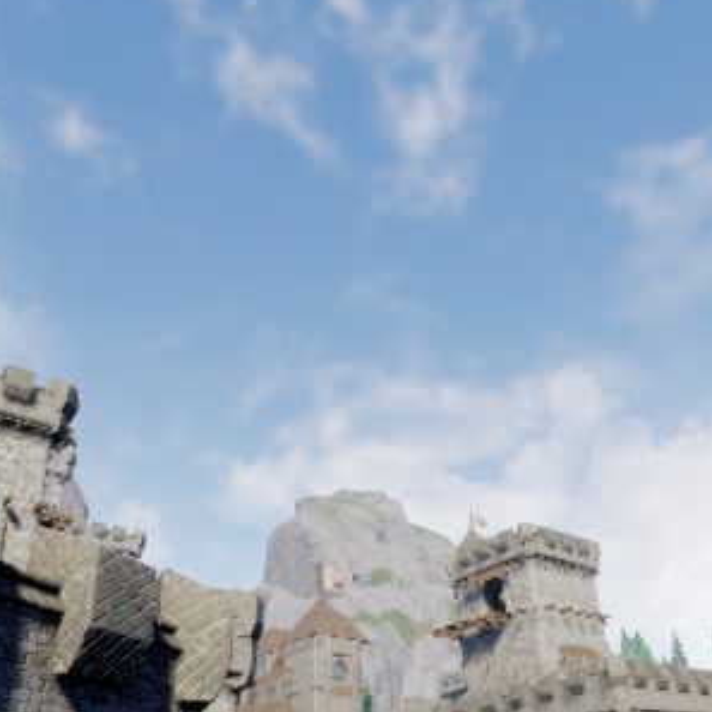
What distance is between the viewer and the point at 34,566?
37.2 ft

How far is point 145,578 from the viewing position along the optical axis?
38.6 feet

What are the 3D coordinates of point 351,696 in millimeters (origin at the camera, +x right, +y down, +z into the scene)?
(-453, 34983, 73929)

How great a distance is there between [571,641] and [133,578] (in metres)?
62.7

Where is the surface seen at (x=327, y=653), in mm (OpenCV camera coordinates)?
(-2810, 30429, 74393)

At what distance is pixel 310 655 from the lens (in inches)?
2940

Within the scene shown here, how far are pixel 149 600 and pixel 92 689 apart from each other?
1484 millimetres

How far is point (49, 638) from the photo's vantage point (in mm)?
10407

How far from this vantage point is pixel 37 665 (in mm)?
10076

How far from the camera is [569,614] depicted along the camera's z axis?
6666 cm

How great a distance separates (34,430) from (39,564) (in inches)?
1454

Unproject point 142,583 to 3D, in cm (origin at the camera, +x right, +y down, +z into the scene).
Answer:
(-319, 355, 1168)

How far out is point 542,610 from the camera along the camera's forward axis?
212 feet

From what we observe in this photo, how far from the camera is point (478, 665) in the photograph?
6747 cm

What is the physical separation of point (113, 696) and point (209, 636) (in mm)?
2218

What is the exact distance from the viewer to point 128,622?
1112 centimetres
